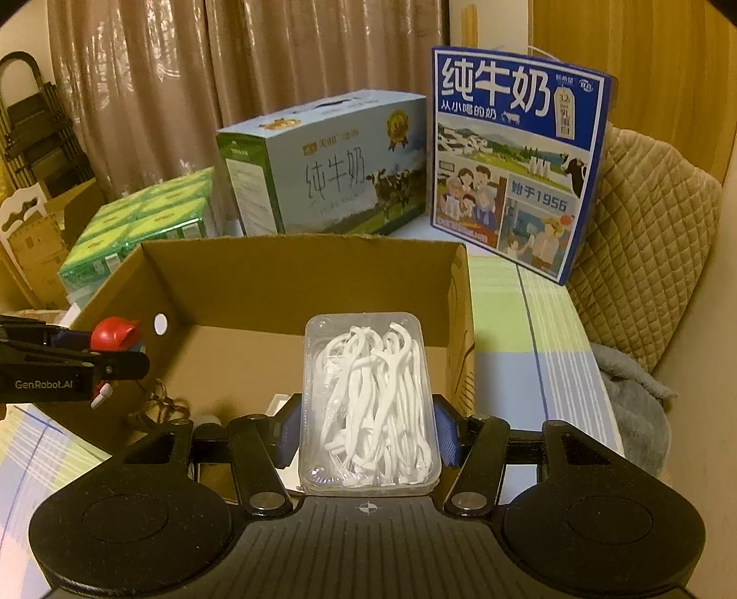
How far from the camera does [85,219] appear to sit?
836 millimetres

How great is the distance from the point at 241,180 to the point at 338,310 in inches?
8.01

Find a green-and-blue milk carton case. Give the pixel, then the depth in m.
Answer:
(323,166), 0.359 m

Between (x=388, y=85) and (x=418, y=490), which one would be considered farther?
(x=388, y=85)

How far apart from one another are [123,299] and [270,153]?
0.695 feet

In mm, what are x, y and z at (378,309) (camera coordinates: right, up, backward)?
(10, 9, -324)

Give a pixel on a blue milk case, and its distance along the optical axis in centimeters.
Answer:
(516, 166), 36.0 centimeters

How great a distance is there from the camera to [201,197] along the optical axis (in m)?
0.456

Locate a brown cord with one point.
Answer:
(159,406)

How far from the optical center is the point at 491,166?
0.385m

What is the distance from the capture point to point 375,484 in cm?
10.8

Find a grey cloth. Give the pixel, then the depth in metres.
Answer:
(631, 392), 0.516 metres

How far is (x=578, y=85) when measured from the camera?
243mm

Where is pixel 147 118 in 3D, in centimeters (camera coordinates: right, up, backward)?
(-98.9, 90.1, -111.1)

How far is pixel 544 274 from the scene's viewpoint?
1.372 ft

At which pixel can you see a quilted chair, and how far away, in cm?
[645,240], 44.1 cm

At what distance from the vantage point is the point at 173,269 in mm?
330

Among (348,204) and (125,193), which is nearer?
(348,204)

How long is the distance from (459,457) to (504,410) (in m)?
0.228

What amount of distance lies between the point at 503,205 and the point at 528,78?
173 mm

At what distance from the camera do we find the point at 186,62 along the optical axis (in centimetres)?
96.2

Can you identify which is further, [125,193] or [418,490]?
[125,193]
